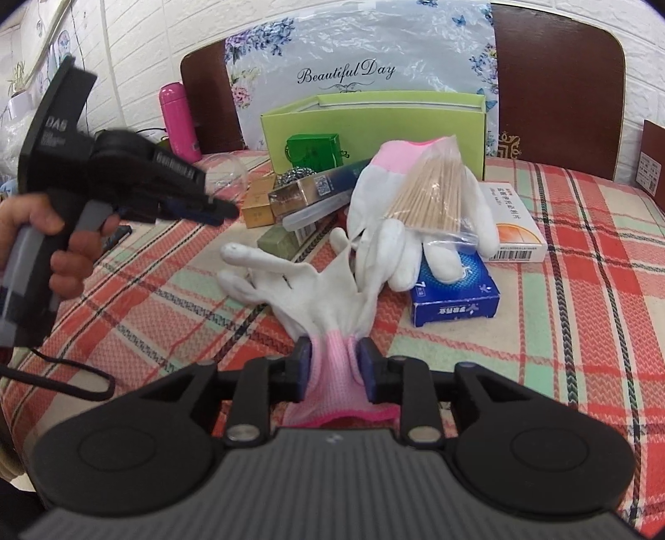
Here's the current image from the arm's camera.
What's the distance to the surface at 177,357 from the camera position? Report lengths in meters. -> 0.179
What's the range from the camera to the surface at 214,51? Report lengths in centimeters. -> 48.6
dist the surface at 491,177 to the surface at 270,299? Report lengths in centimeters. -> 29.9
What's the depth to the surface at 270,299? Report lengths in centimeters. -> 19.2
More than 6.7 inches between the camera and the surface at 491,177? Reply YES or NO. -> YES.
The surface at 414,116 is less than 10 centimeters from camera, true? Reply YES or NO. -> NO.
